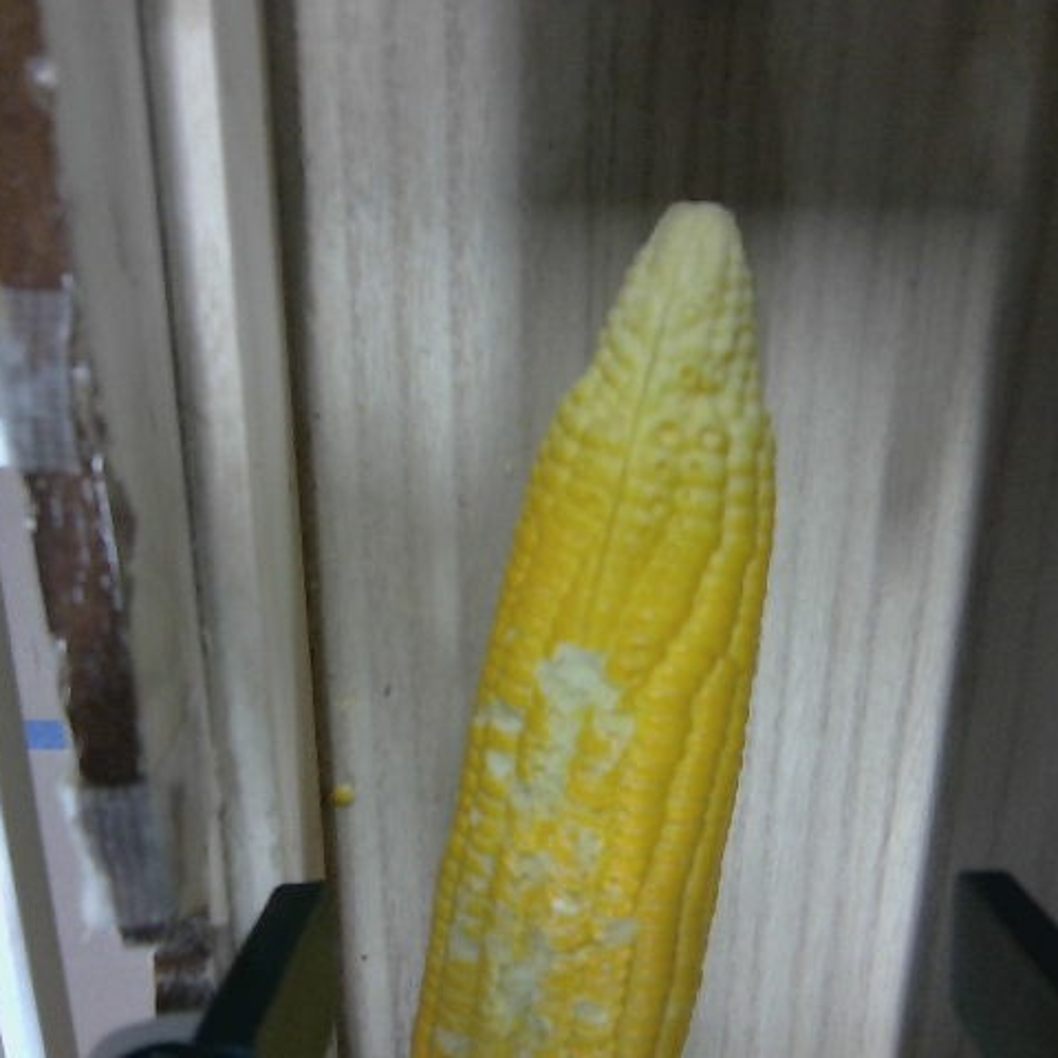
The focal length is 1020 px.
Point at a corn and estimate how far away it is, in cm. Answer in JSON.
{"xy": [580, 869], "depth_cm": 16.4}
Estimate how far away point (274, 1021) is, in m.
0.116
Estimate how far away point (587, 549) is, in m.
0.159
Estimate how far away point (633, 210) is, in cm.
18.6
